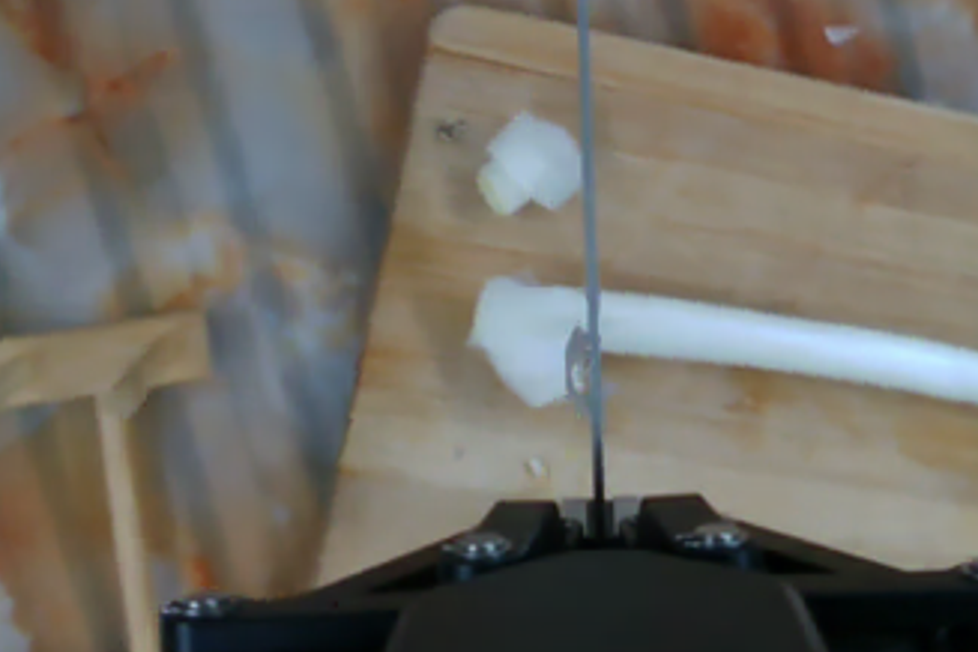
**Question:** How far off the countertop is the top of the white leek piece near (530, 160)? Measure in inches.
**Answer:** 1.3

